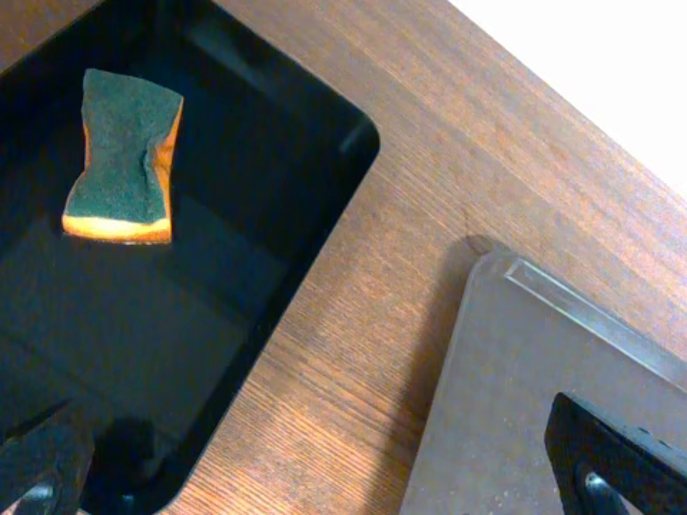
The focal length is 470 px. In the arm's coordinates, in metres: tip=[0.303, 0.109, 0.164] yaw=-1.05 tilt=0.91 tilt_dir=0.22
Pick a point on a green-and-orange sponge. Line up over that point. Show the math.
Green-and-orange sponge: pixel (125, 176)
Where the gripper would land: (208, 439)
Offset right in the image ≈ -0.059 m
Offset up in the image ≈ 0.132 m
Image right, in the arm's axes = (cos(yaw), sin(yaw)) = (cos(-1.05), sin(-1.05)) = (0.498, -0.867)
Image up, in the arm's axes = (-sin(yaw), cos(yaw)) = (0.867, 0.498)
Move = offset right · image right + offset up · image up = -0.059 · (0.498, -0.867) + 0.132 · (0.867, 0.498) = (0.085, 0.117) m
New position = tip + move = (0.303, 0.109) + (0.085, 0.117) = (0.388, 0.226) m
Distance to move = √(0.085² + 0.117²) = 0.145 m
Lined up before moving (within 0.02 m)? 0.145 ≥ 0.02, so no
